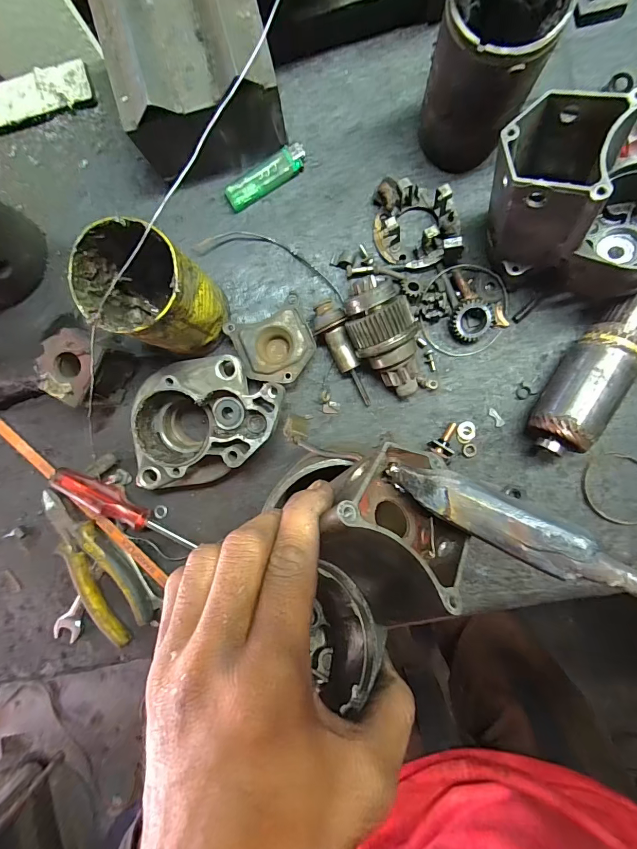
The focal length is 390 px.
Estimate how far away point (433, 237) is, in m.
0.310
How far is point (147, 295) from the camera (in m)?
0.271
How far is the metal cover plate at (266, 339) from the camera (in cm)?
34.7
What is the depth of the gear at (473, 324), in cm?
34.1
